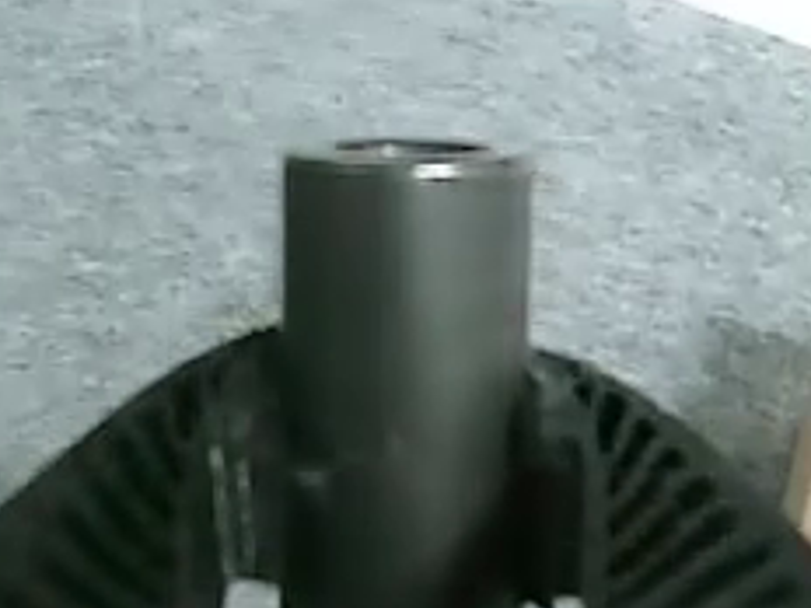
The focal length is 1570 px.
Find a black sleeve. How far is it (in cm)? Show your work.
Location: (400, 372)
Endpoints: (284, 396), (519, 396)
Size in pixels = 519 - 284 = 235 px
Physical size ≈ 1.8 cm
Depth = focal length · physical size / size in pixels = 1570 · 1.8 / 235 = 12.0 cm
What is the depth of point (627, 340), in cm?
33.3
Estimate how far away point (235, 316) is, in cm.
30.8
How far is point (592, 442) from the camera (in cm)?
11.6
